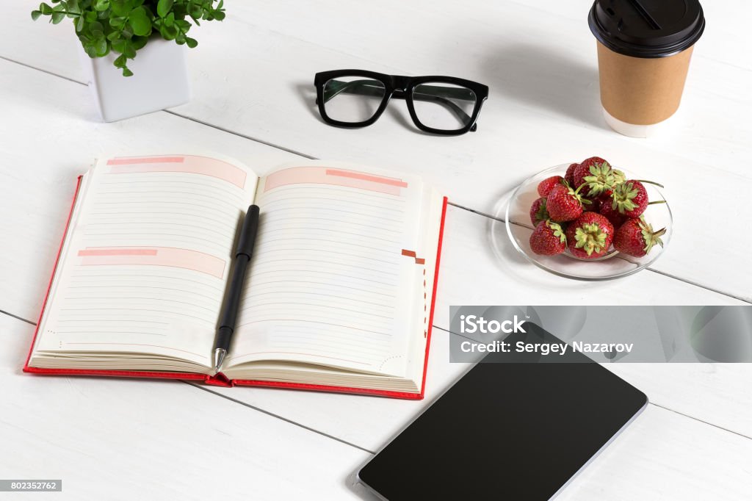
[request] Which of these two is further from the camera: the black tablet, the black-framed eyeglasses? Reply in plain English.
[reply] Comparing the black-framed eyeglasses and the black tablet, the more distant object is the black-framed eyeglasses.
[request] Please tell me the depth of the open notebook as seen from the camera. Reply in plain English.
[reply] The depth of the open notebook is 93.8 cm.
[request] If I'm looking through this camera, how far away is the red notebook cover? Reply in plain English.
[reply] The red notebook cover has a depth from the camera of 92.7 cm.
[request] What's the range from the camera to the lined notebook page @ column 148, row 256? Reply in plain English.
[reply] By my estimate, the lined notebook page @ column 148, row 256 is 95.1 cm from the camera.
